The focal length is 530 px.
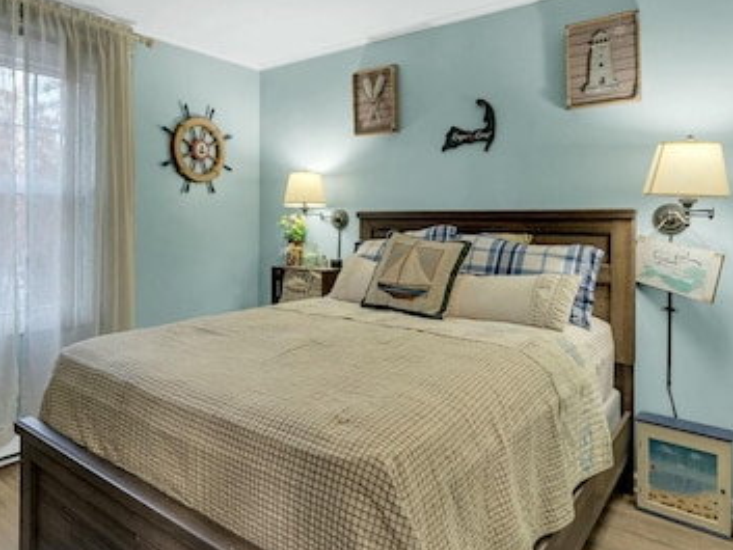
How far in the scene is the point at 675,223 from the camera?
2.64 m

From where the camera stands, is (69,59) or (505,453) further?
(69,59)

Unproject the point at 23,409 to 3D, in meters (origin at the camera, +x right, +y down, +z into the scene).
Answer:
(-1.87, 0.72, 2.79)

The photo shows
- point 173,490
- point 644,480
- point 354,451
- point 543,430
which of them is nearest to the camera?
point 354,451

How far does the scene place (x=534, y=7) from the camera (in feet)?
9.62

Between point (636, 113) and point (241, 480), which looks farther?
point (636, 113)

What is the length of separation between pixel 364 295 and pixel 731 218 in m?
1.69

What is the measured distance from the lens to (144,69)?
326 centimetres

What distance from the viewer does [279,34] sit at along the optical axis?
3417 mm

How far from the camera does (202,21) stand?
3.14 meters

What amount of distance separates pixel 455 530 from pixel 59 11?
3.12 metres

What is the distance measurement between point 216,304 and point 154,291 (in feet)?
1.87

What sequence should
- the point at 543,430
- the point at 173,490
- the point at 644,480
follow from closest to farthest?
the point at 173,490 < the point at 543,430 < the point at 644,480

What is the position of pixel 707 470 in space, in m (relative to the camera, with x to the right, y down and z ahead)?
(1.39, 0.79, 2.49)

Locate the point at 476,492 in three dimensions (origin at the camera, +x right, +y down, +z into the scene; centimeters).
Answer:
(24, 48, 130)

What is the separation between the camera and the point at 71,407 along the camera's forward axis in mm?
1698

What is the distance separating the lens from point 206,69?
3.69 meters

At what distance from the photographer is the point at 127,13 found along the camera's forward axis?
9.74 ft

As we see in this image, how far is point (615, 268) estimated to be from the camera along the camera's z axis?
9.08 feet

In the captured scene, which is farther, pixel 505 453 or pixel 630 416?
pixel 630 416

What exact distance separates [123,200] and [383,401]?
2.41 meters

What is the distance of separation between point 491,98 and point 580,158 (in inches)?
24.5

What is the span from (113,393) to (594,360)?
1816 millimetres
